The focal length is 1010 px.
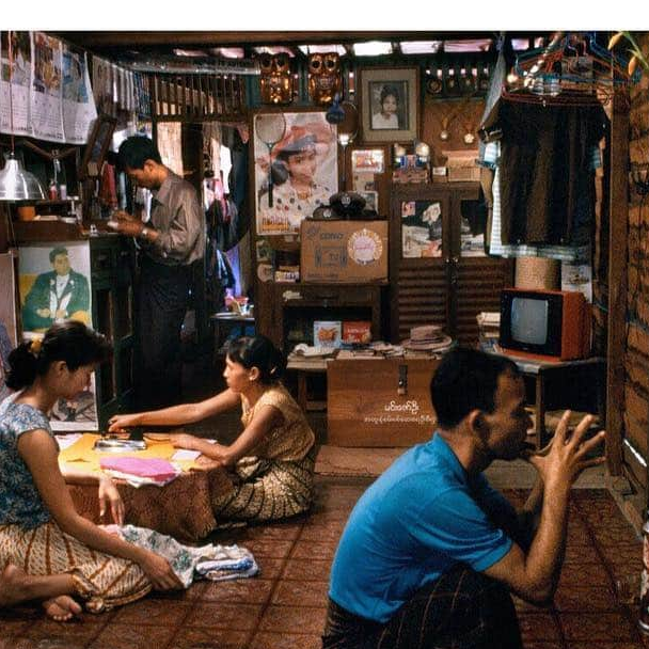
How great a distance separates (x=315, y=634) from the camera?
3.81 metres

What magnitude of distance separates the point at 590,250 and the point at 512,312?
70 cm

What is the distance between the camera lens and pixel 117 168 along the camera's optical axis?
337 inches

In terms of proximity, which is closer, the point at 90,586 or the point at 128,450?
the point at 90,586

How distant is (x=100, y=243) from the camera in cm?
725

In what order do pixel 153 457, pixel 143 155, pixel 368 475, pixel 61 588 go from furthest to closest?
pixel 143 155, pixel 368 475, pixel 153 457, pixel 61 588

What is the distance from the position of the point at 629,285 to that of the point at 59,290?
12.0ft

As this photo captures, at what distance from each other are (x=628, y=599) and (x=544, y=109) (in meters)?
3.68

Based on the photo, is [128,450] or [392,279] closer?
[128,450]

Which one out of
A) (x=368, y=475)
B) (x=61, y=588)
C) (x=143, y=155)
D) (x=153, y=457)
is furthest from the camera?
(x=143, y=155)

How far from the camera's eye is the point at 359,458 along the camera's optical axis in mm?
6749

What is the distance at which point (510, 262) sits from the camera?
341 inches

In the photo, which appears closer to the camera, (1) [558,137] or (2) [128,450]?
(2) [128,450]

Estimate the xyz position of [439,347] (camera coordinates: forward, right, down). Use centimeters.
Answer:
(720, 81, 16)

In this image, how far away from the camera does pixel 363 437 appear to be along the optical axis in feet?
23.2

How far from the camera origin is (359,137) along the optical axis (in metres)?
9.17

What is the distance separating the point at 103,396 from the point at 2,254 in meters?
1.40

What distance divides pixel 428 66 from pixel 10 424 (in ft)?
20.1

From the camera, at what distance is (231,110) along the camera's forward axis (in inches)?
374

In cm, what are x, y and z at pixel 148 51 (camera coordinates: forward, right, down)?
(885, -150, -231)

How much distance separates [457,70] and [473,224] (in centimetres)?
132

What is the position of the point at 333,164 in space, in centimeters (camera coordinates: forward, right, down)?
(921, 8, -142)

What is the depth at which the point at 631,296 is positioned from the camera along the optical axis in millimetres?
5910
